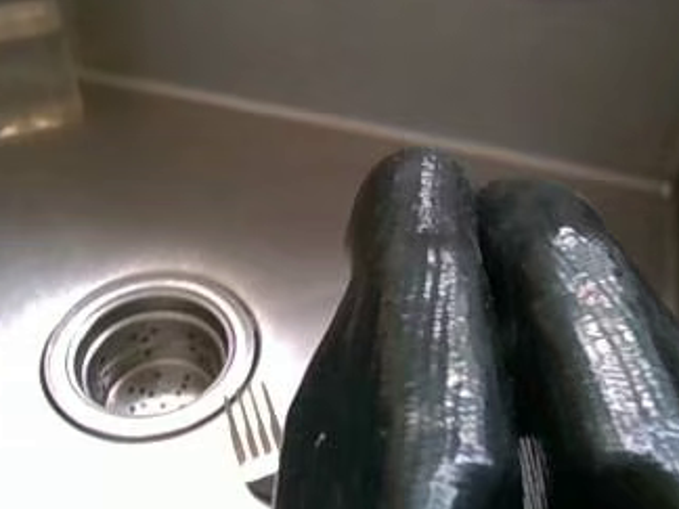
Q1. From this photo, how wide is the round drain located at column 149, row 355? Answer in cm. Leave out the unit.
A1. 10

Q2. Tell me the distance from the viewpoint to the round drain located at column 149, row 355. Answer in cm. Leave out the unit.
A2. 43

